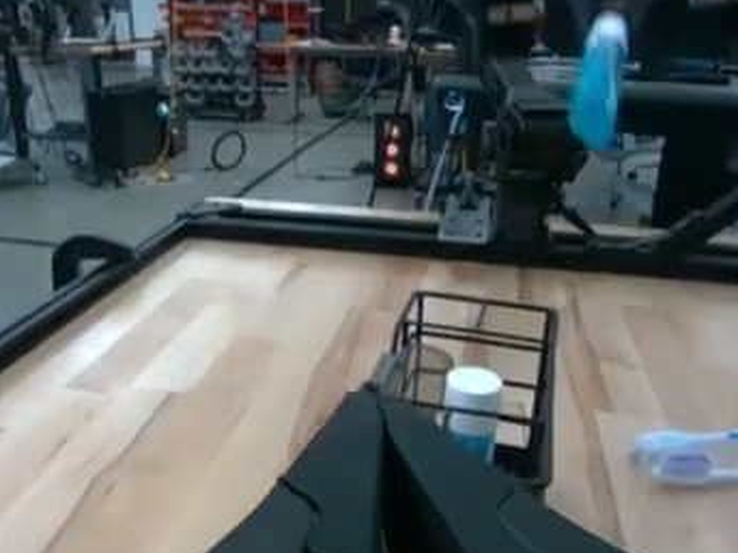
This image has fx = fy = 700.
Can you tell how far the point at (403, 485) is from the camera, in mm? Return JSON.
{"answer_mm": 85}
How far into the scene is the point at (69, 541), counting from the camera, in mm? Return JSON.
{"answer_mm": 331}
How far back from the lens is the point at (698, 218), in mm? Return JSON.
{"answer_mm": 763}
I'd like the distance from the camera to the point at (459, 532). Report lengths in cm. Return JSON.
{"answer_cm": 6.6}
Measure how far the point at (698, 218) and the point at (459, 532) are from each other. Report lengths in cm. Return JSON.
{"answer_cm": 77.9}
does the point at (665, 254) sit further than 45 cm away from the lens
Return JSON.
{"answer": true}
